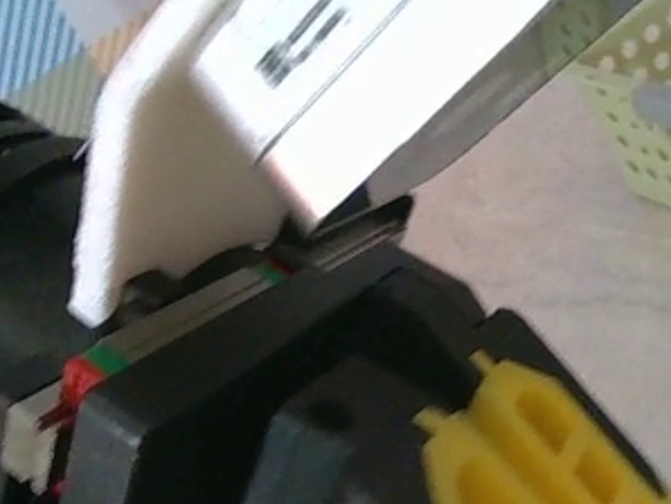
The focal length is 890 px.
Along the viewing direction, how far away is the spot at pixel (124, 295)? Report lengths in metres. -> 0.119
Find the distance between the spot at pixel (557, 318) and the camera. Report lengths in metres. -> 0.420
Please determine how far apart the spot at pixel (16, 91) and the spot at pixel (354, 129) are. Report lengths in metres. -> 0.618
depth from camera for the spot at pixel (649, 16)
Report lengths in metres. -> 0.449
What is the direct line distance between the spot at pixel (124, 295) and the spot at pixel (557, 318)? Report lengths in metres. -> 0.330
